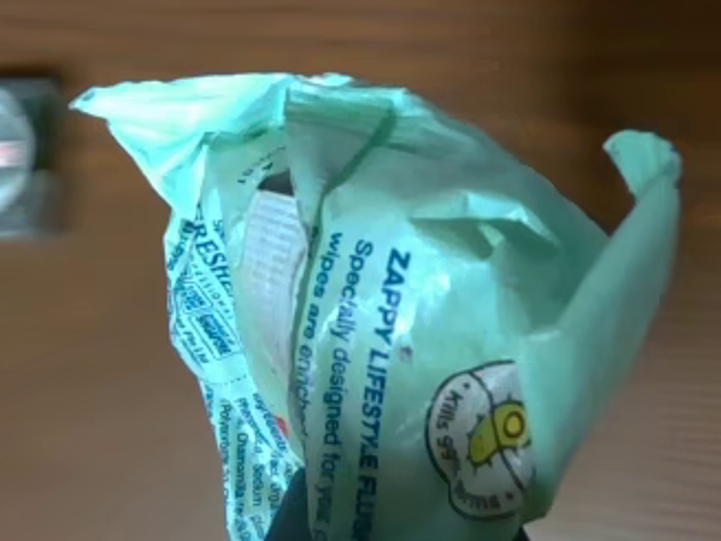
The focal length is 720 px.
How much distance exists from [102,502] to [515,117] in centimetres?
21.9

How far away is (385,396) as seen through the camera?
0.07 m

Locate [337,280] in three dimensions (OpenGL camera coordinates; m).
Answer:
(-0.002, -0.001, -0.071)

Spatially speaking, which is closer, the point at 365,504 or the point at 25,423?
the point at 365,504

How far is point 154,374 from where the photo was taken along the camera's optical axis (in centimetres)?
28.3

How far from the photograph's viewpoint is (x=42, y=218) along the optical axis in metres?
0.29

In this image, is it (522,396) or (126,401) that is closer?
(522,396)

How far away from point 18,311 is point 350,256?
27.5 centimetres

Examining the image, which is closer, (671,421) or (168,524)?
(671,421)

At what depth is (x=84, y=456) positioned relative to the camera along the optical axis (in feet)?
0.95

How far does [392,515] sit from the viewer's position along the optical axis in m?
0.07

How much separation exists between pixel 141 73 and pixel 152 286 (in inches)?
3.46

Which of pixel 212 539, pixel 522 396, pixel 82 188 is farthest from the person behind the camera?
pixel 82 188

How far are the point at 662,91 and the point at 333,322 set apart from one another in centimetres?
20.3

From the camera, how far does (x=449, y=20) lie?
0.26 metres

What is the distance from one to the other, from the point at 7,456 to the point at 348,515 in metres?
0.28

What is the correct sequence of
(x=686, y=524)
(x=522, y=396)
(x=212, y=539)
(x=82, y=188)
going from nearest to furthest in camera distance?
(x=522, y=396), (x=686, y=524), (x=212, y=539), (x=82, y=188)

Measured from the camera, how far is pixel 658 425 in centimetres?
22.8

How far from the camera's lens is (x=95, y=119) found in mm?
297

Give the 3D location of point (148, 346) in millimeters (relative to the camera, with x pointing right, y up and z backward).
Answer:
(-84, -30, -284)

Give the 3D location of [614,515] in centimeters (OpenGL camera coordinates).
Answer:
(8.3, -8.0, -23.0)

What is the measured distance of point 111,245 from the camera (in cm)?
29.2
